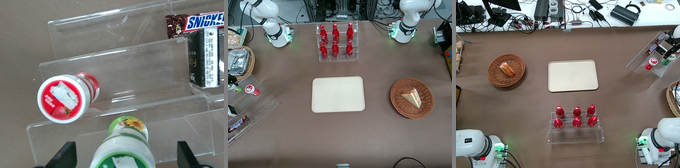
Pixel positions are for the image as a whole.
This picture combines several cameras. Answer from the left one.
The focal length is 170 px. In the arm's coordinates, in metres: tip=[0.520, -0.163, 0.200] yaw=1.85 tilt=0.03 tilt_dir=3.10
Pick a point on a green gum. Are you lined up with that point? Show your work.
Green gum: at (122, 162)
Going straight down, the gripper lands at: (127, 143)
Error right in the image ≈ -0.001 m
Error up in the image ≈ -0.005 m
Image right, in the arm's axes = (cos(yaw), sin(yaw)) = (cos(1.85), sin(1.85)) = (-0.276, 0.961)
Image up, in the arm's axes = (-sin(yaw), cos(yaw)) = (-0.961, -0.276)
Move = error right × image right + error up × image up = -0.001 × (-0.276, 0.961) + (-0.005) × (-0.961, -0.276) = (0.005, 0.000) m
New position = tip + move = (0.520, -0.163) + (0.005, 0.000) = (0.525, -0.163) m
Length of the move = √(0.005² + 0.000²) = 0.005 m
Lined up (within 0.02 m)? 0.005 < 0.02, so yes
